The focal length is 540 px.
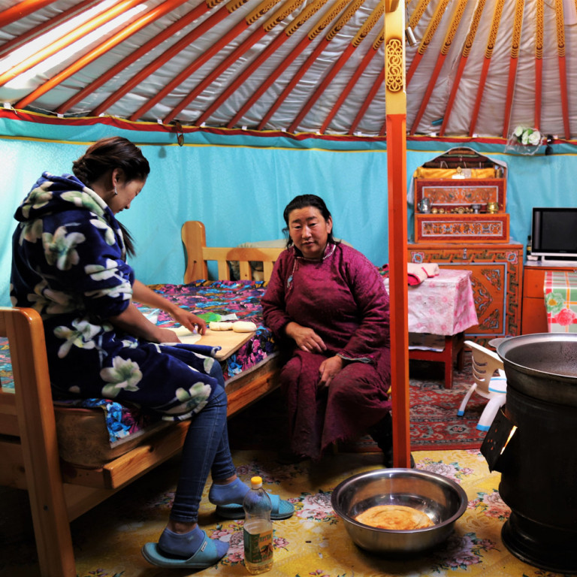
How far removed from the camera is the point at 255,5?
290cm

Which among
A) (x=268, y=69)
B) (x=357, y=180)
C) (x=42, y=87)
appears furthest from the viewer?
(x=357, y=180)

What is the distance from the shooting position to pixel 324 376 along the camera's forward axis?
2.25 m

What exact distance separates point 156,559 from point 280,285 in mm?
1349

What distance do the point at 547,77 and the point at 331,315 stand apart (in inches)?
108

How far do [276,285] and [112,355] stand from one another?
1.18 m

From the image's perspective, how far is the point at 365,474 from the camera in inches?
77.0

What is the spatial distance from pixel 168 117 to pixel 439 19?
1920 millimetres

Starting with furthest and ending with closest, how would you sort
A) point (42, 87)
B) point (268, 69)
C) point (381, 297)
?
point (268, 69)
point (42, 87)
point (381, 297)

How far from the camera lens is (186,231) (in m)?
4.15

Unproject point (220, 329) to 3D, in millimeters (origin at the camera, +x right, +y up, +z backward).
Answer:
(-281, -169, -2234)

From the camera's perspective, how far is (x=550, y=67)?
3771 millimetres

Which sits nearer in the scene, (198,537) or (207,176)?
(198,537)

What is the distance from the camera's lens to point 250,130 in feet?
14.3

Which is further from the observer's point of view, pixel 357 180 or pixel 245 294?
pixel 357 180

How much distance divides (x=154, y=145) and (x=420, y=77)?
6.62 ft

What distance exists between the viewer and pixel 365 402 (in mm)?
2186

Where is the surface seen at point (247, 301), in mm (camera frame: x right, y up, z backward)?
(-242, -78, -3188)

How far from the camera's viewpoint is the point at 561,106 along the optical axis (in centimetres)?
419

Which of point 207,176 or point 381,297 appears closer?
point 381,297

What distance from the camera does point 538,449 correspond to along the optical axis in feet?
5.33

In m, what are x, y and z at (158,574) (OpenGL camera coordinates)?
(-0.41, -0.90, -1.70)

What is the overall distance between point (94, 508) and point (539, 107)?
4100 mm
